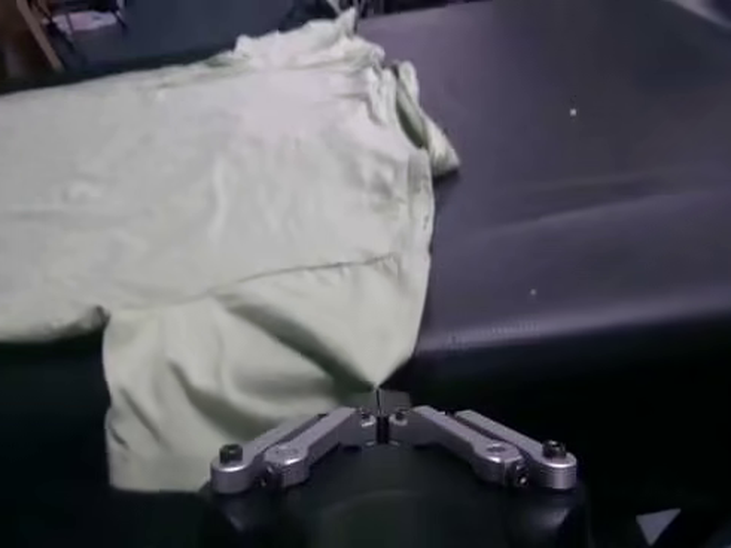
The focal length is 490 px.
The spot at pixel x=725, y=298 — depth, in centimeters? Maybe 26.1 cm.
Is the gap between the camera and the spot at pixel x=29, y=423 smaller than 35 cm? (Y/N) Y
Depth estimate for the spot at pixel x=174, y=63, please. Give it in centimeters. That's 64.1 cm.
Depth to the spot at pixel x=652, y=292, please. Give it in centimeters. The spot at pixel x=652, y=292 sits about 27.0 cm away.
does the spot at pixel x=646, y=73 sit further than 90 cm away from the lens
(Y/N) N
